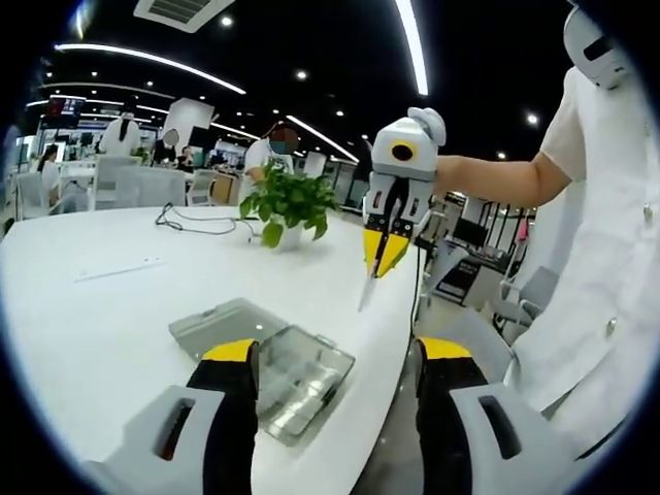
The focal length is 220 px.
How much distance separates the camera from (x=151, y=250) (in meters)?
0.45

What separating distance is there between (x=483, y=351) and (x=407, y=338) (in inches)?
8.98

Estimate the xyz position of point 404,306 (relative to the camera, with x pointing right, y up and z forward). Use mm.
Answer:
(205, -178, 600)

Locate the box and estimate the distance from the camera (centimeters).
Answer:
[299, 373], 28.0 centimeters

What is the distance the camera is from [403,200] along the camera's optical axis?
0.820 ft

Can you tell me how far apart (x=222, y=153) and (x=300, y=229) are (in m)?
5.26

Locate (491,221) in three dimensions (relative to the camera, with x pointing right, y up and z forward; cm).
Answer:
(404.3, 64.3, 454.6)

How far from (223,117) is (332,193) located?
5.79 meters

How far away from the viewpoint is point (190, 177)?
243.9 cm

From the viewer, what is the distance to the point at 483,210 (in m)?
4.70

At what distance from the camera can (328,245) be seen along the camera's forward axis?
3.340 feet

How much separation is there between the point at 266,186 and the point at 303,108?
178.92 inches

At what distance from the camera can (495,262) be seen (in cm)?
252.5

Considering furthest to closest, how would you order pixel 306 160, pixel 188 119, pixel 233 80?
1. pixel 306 160
2. pixel 188 119
3. pixel 233 80

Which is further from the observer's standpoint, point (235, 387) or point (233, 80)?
point (233, 80)

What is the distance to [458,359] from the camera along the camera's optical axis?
0.08m

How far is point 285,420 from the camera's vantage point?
0.19 metres

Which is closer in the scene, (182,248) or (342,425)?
(342,425)
